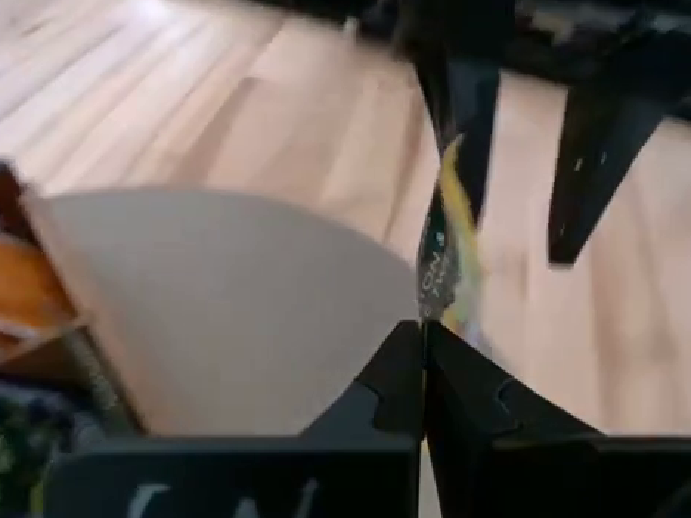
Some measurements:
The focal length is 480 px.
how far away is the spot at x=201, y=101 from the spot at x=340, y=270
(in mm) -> Approximately 178 millimeters
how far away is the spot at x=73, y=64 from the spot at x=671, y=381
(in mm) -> Approximately 449 millimeters
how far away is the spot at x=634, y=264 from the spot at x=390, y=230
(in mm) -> Approximately 168 millimeters
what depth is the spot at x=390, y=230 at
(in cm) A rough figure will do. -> Approximately 30 centimeters
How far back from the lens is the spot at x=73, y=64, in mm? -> Approximately 361 millimeters
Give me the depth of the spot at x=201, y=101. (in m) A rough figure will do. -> Approximately 0.35 meters
